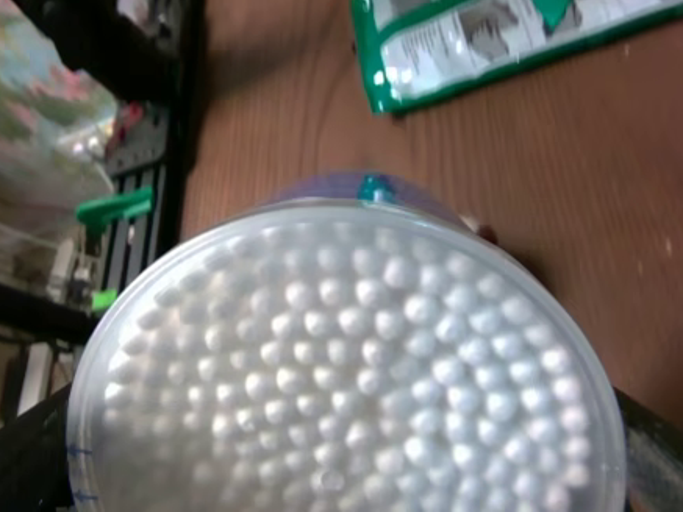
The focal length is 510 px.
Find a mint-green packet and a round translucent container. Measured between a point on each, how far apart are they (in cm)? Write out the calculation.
Mint-green packet: pixel (491, 13), depth ≈ 35.1 cm
Round translucent container: pixel (338, 364), depth ≈ 7.1 cm
Gap across the image ≈ 20.4 cm
Depth gap = 35.1 − 7.1 = 28.0 cm
Distance = √(gap across the image² + depth gap²) = √(20.4² + 28.0²) = 34.6 cm
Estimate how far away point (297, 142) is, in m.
0.409
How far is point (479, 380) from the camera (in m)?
0.070
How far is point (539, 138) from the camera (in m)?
0.320
